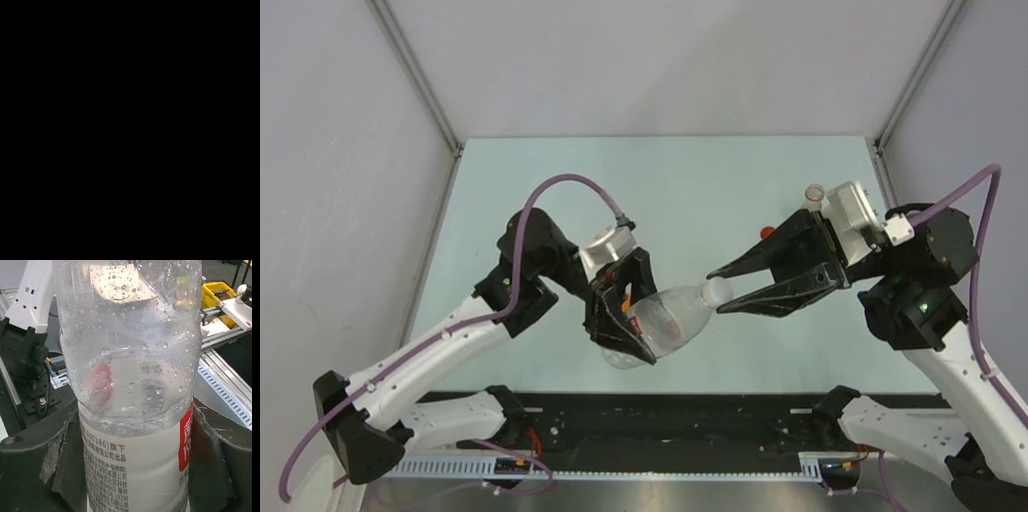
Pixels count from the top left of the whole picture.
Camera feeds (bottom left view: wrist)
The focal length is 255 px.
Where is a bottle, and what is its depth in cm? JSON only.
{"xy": [126, 334], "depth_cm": 8.1}
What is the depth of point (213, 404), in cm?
66.1
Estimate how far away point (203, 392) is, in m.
0.68
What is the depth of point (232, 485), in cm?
6.1
